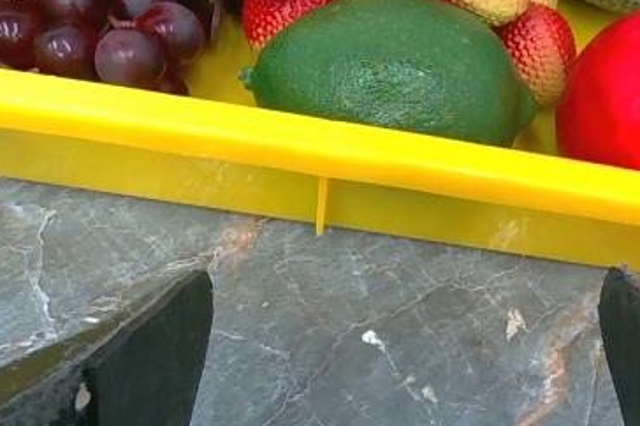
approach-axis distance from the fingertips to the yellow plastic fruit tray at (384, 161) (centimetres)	4
